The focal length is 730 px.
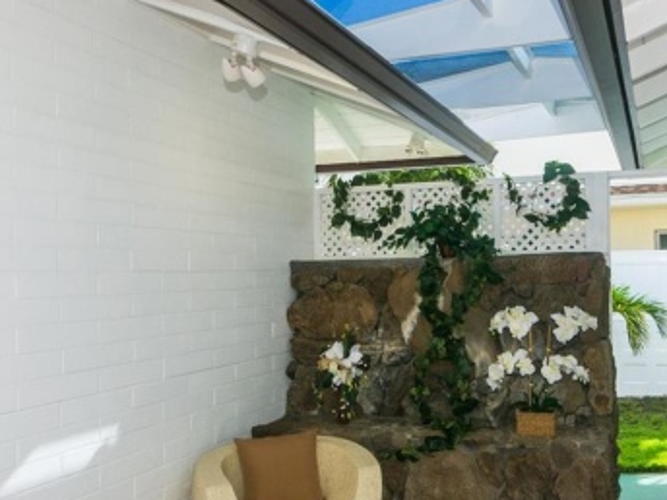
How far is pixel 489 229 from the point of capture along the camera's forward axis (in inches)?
192

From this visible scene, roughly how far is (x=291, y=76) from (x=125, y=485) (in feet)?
8.89

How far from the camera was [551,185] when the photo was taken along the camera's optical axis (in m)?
4.71

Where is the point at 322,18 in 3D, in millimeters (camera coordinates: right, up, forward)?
(-18, 804, 2599)

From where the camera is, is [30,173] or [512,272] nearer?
[30,173]

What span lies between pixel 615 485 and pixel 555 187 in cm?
192

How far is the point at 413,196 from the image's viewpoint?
507 centimetres

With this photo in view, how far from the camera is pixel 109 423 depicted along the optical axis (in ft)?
11.7

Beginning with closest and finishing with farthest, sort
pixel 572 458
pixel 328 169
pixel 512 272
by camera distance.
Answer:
pixel 572 458 → pixel 512 272 → pixel 328 169

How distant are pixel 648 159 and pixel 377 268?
4536 mm

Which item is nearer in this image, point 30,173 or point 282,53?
point 30,173

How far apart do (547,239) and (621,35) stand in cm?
217

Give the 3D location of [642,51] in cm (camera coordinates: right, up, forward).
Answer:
(175, 112, 391)

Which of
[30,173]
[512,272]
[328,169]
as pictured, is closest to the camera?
[30,173]

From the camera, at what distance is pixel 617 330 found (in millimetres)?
8418

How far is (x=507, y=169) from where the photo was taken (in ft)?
24.2

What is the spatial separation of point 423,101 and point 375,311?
5.43 feet

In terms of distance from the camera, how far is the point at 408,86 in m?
3.52

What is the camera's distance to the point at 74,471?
3.35 metres

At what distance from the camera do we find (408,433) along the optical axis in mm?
4318

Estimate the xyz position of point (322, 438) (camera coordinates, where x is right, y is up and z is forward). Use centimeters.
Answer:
(-3, -105, 409)

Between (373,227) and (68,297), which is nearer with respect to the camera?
(68,297)

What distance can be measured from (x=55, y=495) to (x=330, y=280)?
2273mm
